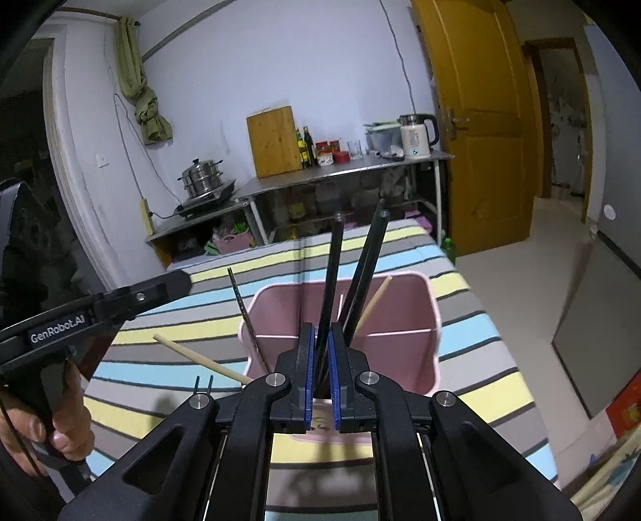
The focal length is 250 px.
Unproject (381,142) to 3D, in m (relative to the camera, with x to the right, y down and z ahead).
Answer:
(0.370, -0.748, 1.291)

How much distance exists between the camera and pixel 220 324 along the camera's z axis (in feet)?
1.362

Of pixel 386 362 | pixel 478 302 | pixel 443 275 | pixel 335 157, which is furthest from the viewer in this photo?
pixel 335 157

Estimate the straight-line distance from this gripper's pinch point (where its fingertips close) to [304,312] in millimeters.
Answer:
103

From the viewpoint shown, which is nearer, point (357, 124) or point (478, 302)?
point (478, 302)

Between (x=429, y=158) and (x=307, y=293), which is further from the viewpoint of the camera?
(x=429, y=158)

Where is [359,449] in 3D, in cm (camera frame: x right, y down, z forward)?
(4.2, 18.1, 19.9)

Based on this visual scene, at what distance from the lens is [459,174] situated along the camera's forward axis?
1.216 metres

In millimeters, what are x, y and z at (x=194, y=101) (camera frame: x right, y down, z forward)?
(-868, -1168, 1259)

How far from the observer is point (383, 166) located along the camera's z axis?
112.8cm

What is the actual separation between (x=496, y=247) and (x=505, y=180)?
516 millimetres

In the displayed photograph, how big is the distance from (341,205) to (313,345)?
1.546 m

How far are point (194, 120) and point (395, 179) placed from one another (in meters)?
1.438

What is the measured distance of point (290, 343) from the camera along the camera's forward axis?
0.636ft

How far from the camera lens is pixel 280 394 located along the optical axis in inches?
2.87

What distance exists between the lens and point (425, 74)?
117.2 cm

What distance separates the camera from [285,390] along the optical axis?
7.4 centimetres

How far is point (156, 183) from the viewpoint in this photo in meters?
1.385

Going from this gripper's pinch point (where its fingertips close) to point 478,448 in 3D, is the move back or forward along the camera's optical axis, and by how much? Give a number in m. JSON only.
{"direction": "back", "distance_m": 0.084}

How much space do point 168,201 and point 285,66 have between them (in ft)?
4.105

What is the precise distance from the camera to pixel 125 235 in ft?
3.620

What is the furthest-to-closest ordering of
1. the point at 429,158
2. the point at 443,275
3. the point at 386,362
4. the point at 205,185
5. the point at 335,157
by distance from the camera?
the point at 335,157 → the point at 205,185 → the point at 429,158 → the point at 443,275 → the point at 386,362

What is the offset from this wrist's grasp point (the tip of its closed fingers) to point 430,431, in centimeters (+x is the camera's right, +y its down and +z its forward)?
(3.4, 1.5, -7.0)

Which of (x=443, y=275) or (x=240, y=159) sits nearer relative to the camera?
(x=443, y=275)

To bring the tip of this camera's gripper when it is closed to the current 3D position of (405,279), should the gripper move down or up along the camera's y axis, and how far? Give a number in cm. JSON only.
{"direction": "up", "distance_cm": 2.9}

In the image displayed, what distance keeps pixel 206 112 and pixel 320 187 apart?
3.208 feet

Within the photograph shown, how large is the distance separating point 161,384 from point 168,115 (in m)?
1.826
